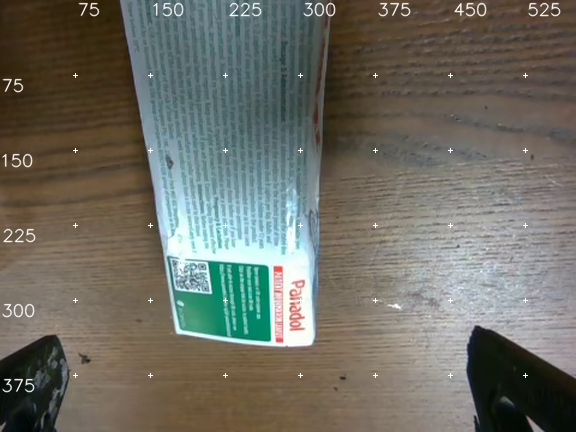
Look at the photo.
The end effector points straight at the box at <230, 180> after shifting 6 mm to the left and 34 mm up.
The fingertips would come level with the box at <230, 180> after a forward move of 32 mm.
